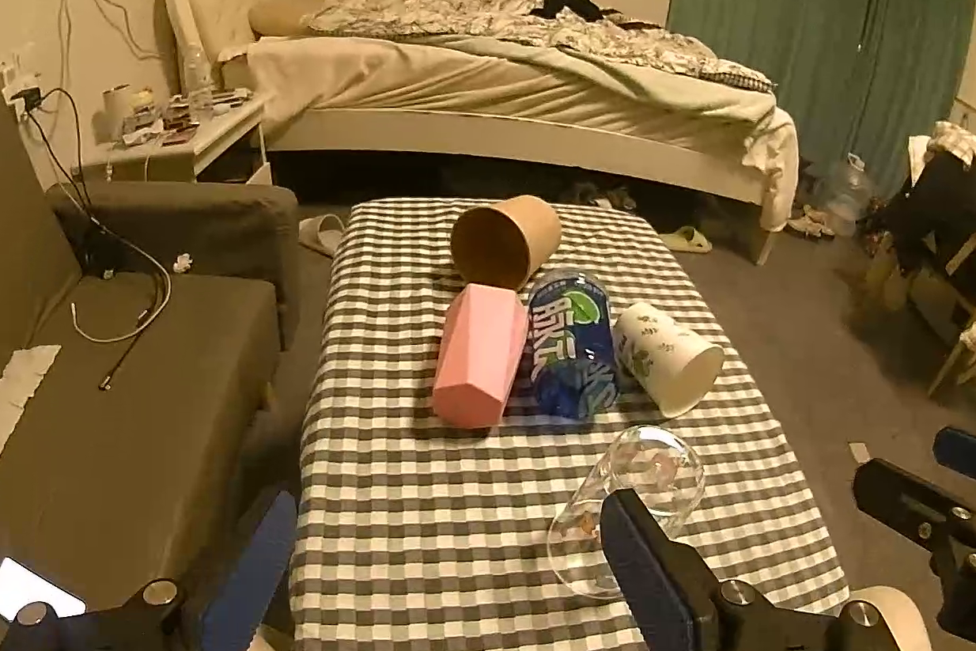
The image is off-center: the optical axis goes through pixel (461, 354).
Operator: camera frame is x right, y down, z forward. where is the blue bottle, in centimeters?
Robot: (8.6, -1.5, 32.5)
